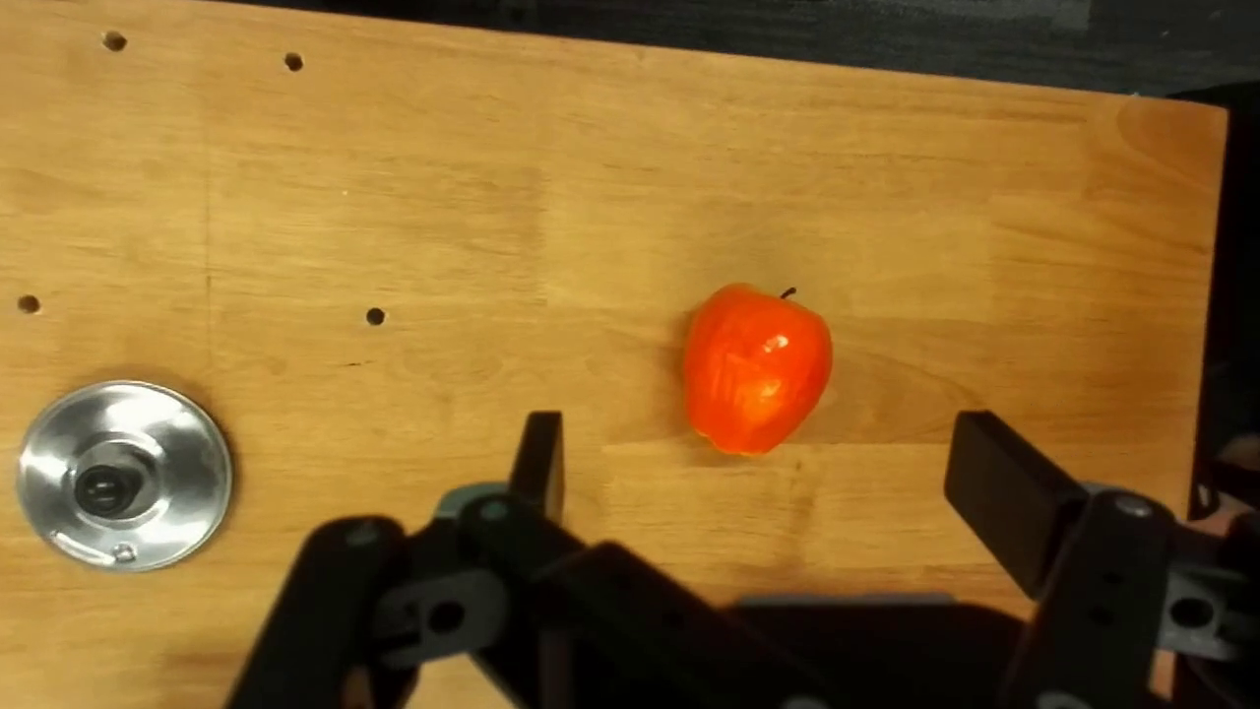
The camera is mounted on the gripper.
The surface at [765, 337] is 69 mm above the table.
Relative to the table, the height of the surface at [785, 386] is 71 mm.
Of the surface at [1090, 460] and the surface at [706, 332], the surface at [706, 332] is higher.
